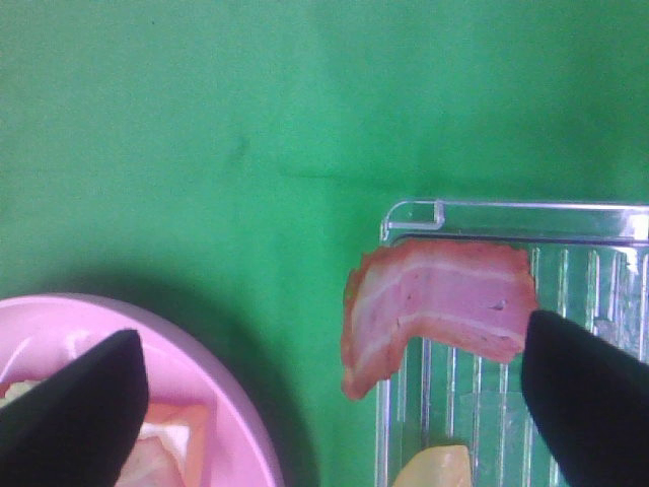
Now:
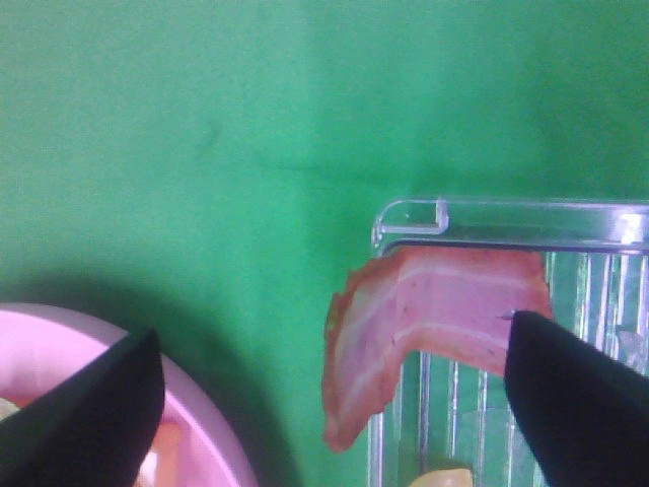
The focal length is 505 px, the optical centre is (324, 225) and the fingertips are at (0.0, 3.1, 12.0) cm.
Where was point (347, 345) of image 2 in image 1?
[361, 314]
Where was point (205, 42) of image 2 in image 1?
[236, 67]
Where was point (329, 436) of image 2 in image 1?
[346, 385]
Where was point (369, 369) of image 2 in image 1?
[378, 340]
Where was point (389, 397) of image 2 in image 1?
[395, 368]
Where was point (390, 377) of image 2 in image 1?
[396, 353]
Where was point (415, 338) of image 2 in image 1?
[417, 325]
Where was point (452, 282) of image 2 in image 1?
[450, 275]
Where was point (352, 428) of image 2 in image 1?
[365, 383]
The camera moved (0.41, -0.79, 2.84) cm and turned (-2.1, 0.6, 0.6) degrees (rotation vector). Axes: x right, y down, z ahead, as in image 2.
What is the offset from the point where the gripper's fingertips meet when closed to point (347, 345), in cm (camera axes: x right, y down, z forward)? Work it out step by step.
Match in image 1: (361, 314)
Lens distortion: small
Without the rotation = (361, 314) rotated by (2.1, -0.6, -0.6) degrees = (356, 295)
Parallax in y = 295 − 345 = -50 px
Pixels from centre = 295 − 225 = 70 px
Depth = (focal length × move down − pixels from centre × move ahead) ÷ parallax = (505 × (-0.79) − 70 × 2.84) ÷ (-50) = (-398.95 − 198.8) ÷ (-50) = -597.75 ÷ (-50) = 12.0 cm
Right of the camera = (x − centre x) × depth ÷ focal length = (347 − 324) × 12.0 ÷ 505 = 0.5 cm
Down from the camera = (y − centre y) × depth ÷ focal length = (345 − 225) × 12.0 ÷ 505 = 2.9 cm
From the fingertips = (right, down, depth) − fingertips = (0.5, 2.9, 12.0) − (0.0, 3.1, 12.0) = (0.5, -0.2, 0.0) cm
Would the fingertips close on that exact spot? yes
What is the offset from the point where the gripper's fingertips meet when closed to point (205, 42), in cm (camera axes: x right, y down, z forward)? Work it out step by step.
Match in image 1: (236, 67)
Lens distortion: small
Without the rotation = (236, 67) rotated by (2.1, -0.6, -0.6) degrees = (228, 47)
Parallax in x = 228 − 205 = 23 px
Pixels from centre = 228 − 324 = -96 px
Depth = (focal length × move right − pixels from centre × move ahead) ÷ parallax = (505 × 0.41 − (-96) × 2.84) ÷ 23 = (207.05 − (-272.64)) ÷ 23 = 479.69 ÷ 23 = 20.9 cm
Right of the camera = (x − centre x) × depth ÷ focal length = (205 − 324) × 20.9 ÷ 505 = -4.9 cm
Down from the camera = (y − centre y) × depth ÷ focal length = (42 − 225) × 20.9 ÷ 505 = -7.6 cm
From the fingertips = (right, down, depth) − fingertips = (-4.9, -7.6, 20.9) − (0.0, 3.1, 12.0) = (-4.9, -10.7, 8.9) cm
Would the fingertips close on that exact spot? no
